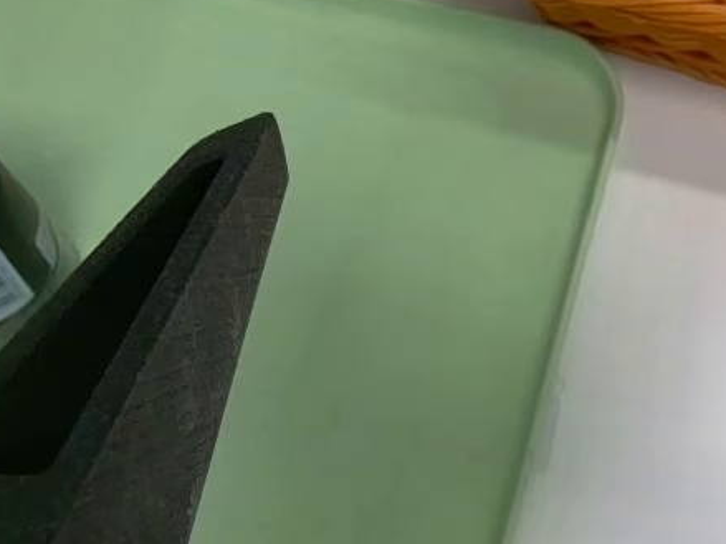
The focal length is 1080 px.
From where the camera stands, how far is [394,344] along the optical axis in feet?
1.186

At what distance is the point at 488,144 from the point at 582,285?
2.50 inches

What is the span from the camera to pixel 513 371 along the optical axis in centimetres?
35.1

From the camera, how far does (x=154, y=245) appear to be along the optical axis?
0.330 ft

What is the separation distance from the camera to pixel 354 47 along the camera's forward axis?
41.3 centimetres

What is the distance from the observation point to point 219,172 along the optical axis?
10.9cm

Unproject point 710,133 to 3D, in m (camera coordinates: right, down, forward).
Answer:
(0.127, -0.051, 0.378)

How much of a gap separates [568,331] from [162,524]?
27.7cm

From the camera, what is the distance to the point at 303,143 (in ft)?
1.309

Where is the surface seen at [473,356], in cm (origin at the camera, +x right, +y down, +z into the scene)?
(3.7, 2.7, 35.5)

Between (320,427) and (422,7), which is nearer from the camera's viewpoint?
(320,427)

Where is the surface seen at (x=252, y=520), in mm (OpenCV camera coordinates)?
(-31, 75, 346)

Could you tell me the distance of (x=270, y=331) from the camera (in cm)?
37.1

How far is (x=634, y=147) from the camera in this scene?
380 millimetres

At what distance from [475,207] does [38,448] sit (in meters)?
0.298

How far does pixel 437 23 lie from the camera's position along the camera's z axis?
40.7cm

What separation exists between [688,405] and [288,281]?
0.140m

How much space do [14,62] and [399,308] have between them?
0.179 metres

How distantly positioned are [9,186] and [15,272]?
1.23 inches
